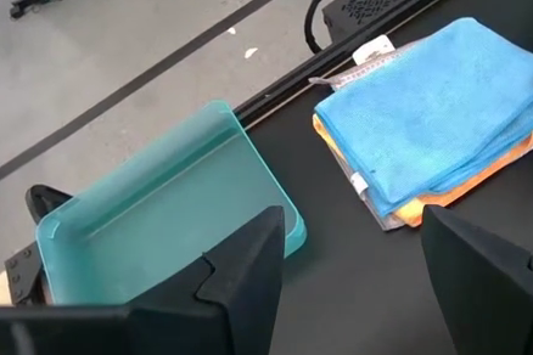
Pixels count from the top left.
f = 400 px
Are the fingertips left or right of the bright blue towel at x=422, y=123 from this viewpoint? Left.
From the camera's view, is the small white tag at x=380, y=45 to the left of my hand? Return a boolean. False
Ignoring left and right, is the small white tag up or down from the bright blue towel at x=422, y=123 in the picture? Up.
